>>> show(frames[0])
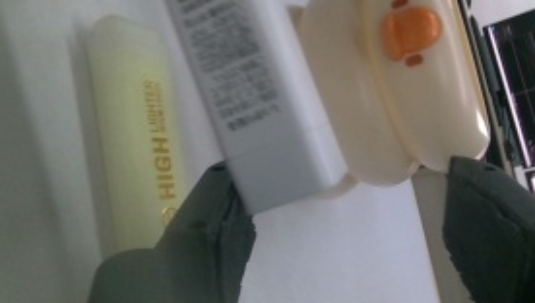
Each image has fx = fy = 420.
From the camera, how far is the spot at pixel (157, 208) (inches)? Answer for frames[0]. The spot at pixel (157, 208) is at a depth of 4.9 in.
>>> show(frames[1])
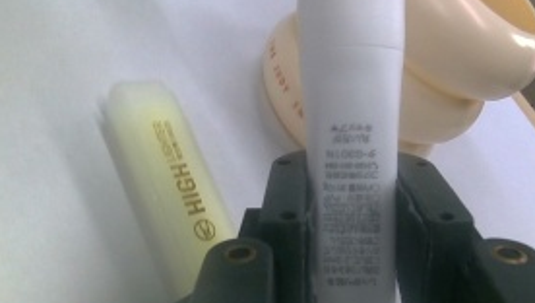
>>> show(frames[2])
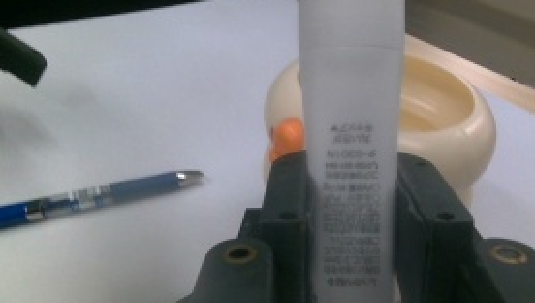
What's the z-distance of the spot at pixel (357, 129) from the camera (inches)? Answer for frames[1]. The camera sees the spot at pixel (357, 129) at a depth of 3.4 in.
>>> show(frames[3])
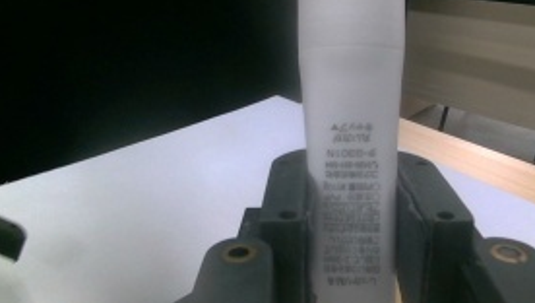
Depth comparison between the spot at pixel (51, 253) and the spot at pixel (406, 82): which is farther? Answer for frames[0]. Between the spot at pixel (51, 253) and the spot at pixel (406, 82), the more distant from the lens is the spot at pixel (406, 82).
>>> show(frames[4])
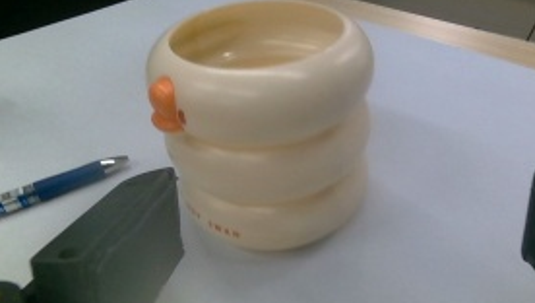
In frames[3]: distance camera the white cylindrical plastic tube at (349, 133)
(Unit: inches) Seen from the camera, the white cylindrical plastic tube at (349, 133) lies at a depth of 3.5 in.
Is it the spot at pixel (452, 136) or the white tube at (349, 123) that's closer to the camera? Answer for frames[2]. Between the spot at pixel (452, 136) and the white tube at (349, 123), the one closer to the camera is the white tube at (349, 123).
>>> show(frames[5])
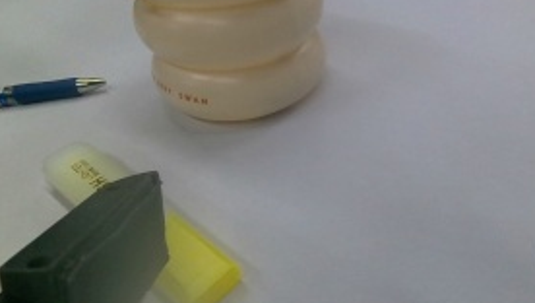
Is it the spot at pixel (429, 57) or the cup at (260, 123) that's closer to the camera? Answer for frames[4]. Looking at the spot at pixel (429, 57) and the cup at (260, 123), the camera sits closer to the cup at (260, 123).
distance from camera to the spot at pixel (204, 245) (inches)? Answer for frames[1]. Seen from the camera, the spot at pixel (204, 245) lies at a depth of 5.3 in.
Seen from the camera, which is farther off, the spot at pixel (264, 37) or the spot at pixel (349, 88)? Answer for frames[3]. Between the spot at pixel (349, 88) and the spot at pixel (264, 37), the one that lies farther from the camera is the spot at pixel (264, 37).
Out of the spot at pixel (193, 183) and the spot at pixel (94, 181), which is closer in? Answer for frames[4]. Of the two, the spot at pixel (193, 183) and the spot at pixel (94, 181), the one nearest the camera is the spot at pixel (193, 183).
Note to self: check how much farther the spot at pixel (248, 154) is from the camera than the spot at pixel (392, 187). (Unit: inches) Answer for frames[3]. Depth-wise, the spot at pixel (248, 154) exceeds the spot at pixel (392, 187) by 14.4 in.
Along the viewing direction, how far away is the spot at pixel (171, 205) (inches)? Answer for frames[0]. The distance from the camera to the spot at pixel (171, 205) is 5.0 in.
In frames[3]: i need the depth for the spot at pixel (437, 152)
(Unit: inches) The image puts the spot at pixel (437, 152) at a depth of 18.1 in.
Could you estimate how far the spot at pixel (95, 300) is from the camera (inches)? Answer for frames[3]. The camera is separated from the spot at pixel (95, 300) by 11.4 in.
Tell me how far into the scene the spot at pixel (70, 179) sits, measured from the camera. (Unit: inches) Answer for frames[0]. The depth at the spot at pixel (70, 179) is 4.7 in.
